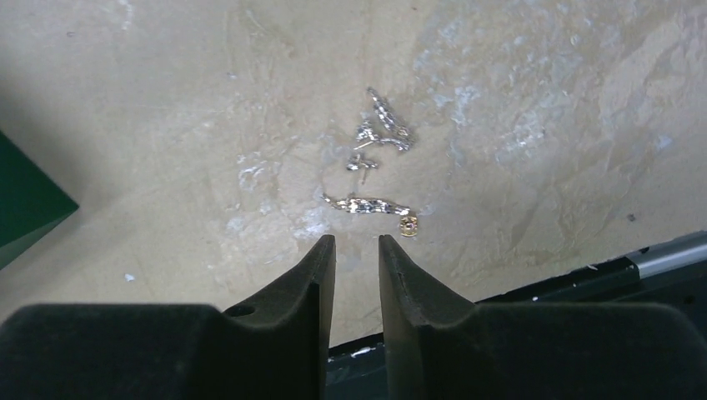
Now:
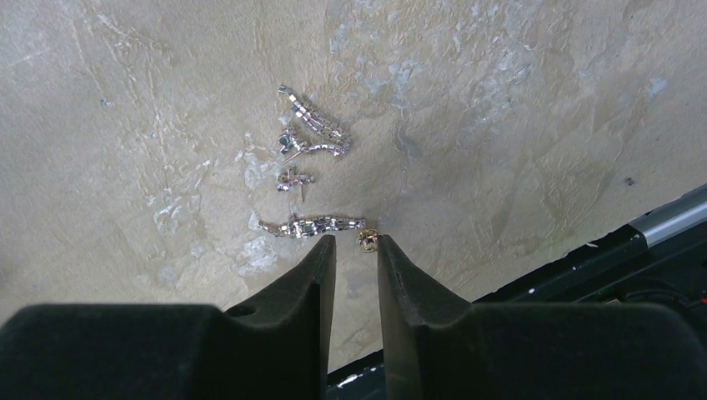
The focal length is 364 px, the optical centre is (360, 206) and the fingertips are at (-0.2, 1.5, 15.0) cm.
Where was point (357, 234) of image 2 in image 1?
[400, 219]
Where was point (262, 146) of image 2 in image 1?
[341, 132]
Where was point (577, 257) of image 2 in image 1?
[578, 275]
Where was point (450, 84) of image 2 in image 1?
[500, 110]
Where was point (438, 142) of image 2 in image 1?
[481, 155]
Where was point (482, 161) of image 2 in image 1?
[513, 177]
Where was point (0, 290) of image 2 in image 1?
[99, 211]
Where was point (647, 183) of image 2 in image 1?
[646, 222]
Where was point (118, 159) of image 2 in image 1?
[226, 121]
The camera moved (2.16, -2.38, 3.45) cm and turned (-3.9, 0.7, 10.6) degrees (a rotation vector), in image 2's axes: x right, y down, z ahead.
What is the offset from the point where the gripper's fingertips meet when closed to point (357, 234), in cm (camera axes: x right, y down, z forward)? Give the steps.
Same point in image 1: (400, 219)
Lens distortion: small
Without the rotation = (400, 219) rotated by (3.9, -0.7, -10.6) degrees = (395, 187)
Disparity in y = 187 − 234 = -47 px
Pixels from centre = 187 − 206 = -19 px
Depth = (focal length × move down − pixels from centre × move ahead) / disparity = (364 × (-2.38) − (-19) × 3.45) / (-47) = (-866.32 − (-65.55)) / (-47) = -800.77 / (-47) = 17.0 cm
Right of the camera = (x − centre x) × depth / focal length = (357 − 360) × 17.0 / 364 = -0.1 cm
Down from the camera = (y − centre y) × depth / focal length = (234 − 206) × 17.0 / 364 = 1.3 cm
From the fingertips = (right, down, depth) − fingertips = (-0.1, 1.3, 17.0) − (-0.2, 1.5, 15.0) = (0.1, -0.2, 2.0) cm
If I closed now, would that point be between the fingertips? maybe
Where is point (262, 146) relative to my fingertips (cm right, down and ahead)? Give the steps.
Same point in image 1: (341, 132)
Lens distortion: small
Without the rotation = (341, 132) rotated by (3.9, -0.7, -10.6) degrees = (320, 111)
Disparity in x = 320 − 262 = 58 px
Pixels from centre = 320 − 360 = -40 px
Depth = (focal length × move right − pixels from centre × move ahead) / disparity = (364 × 2.16 − (-40) × 3.45) / 58 = (786.24 − (-138)) / 58 = 924.24 / 58 = 15.9 cm
Right of the camera = (x − centre x) × depth / focal length = (262 − 360) × 15.9 / 364 = -4.3 cm
Down from the camera = (y − centre y) × depth / focal length = (146 − 206) × 15.9 / 364 = -2.6 cm
From the fingertips = (right, down, depth) − fingertips = (-4.3, -2.6, 15.9) − (-0.2, 1.5, 15.0) = (-4.1, -4.1, 0.9) cm
If I closed now, would that point be between the fingertips? no
